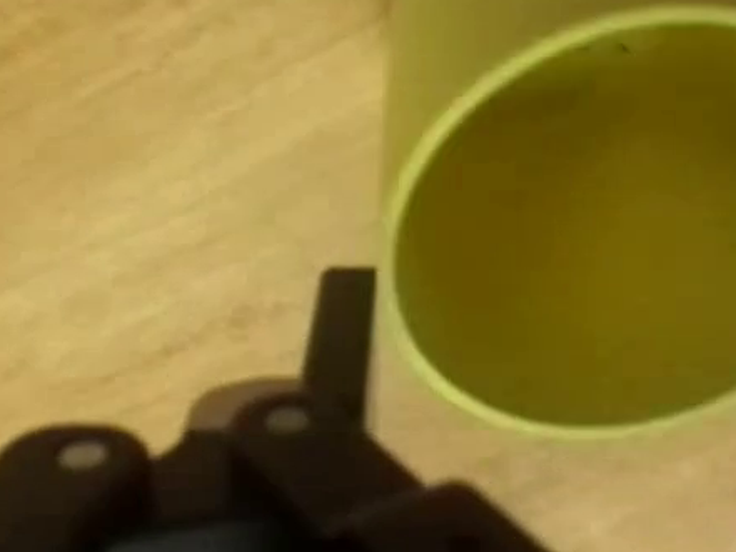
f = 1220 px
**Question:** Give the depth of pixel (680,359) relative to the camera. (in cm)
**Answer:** 19.6 cm

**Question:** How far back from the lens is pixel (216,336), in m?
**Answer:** 0.288 m

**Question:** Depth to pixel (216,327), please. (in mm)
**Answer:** 287 mm

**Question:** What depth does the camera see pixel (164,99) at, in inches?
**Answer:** 9.8 in

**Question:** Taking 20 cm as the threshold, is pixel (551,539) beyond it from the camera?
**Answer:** yes

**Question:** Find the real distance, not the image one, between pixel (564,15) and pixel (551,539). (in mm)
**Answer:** 219 mm

